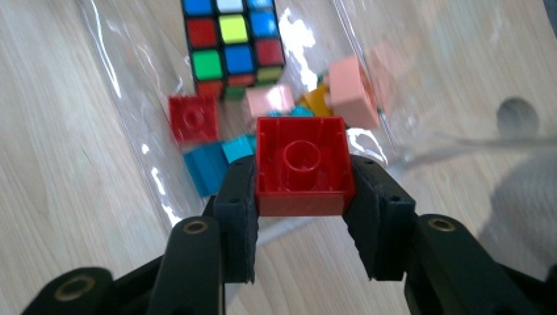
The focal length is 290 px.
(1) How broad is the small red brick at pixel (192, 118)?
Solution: My estimate is 1.2 inches.
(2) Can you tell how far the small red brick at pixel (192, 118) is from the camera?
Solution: I'd say 7.7 inches.
